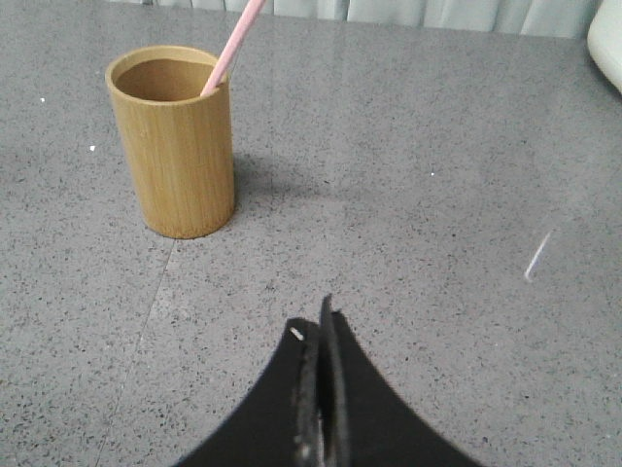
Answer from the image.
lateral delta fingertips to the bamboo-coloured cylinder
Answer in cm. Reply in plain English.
Estimate: 9.3 centimetres left.
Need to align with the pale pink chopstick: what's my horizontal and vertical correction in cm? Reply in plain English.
I'd say 5.9 centimetres left and 5.8 centimetres up.
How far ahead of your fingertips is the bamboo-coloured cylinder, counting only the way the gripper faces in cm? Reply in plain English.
22.3 centimetres ahead.
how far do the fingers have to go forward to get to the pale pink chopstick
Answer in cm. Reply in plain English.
The pale pink chopstick is 23.0 centimetres ahead.
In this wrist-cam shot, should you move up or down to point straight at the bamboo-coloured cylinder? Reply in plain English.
Head up to aim at the bamboo-coloured cylinder.
